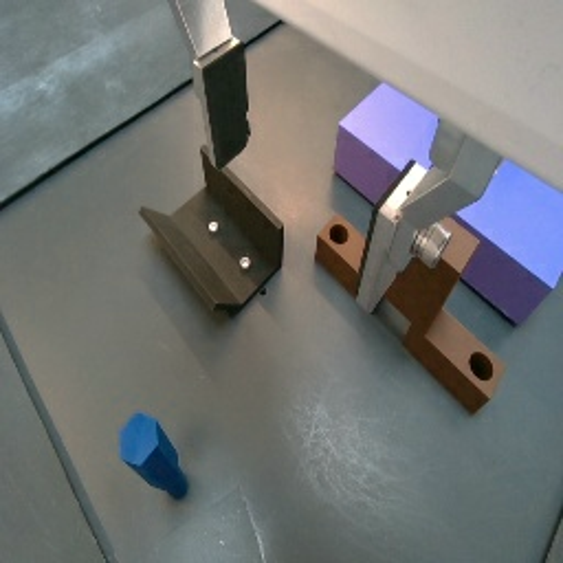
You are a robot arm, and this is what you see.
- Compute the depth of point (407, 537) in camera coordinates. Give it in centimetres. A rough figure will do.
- 25 centimetres
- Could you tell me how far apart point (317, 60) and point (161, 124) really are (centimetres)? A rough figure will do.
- 24 centimetres
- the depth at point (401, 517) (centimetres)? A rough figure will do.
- 26 centimetres
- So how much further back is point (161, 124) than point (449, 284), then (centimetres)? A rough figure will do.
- 21 centimetres
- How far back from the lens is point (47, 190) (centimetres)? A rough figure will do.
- 40 centimetres
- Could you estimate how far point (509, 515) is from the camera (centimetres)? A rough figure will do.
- 26 centimetres
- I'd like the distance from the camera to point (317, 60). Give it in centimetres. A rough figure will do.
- 52 centimetres
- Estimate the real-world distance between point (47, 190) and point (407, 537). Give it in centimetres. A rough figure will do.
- 46 centimetres
